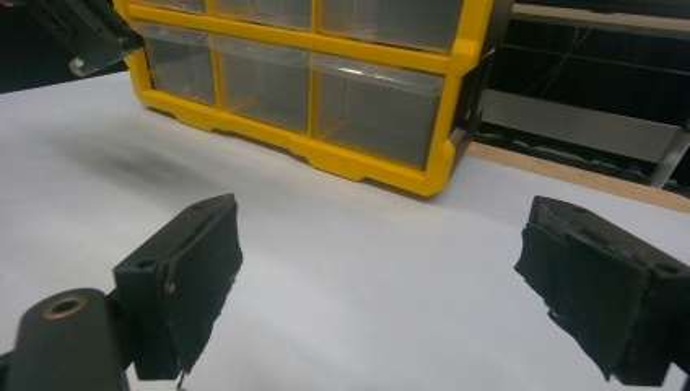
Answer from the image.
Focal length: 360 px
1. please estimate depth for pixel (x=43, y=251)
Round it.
23 cm
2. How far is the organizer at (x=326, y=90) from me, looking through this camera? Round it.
32 cm
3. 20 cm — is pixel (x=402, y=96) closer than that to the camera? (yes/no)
No
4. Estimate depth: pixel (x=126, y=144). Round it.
36 cm
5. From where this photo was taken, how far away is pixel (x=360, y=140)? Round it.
32 cm
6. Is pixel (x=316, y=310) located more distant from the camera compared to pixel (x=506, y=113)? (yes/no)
No
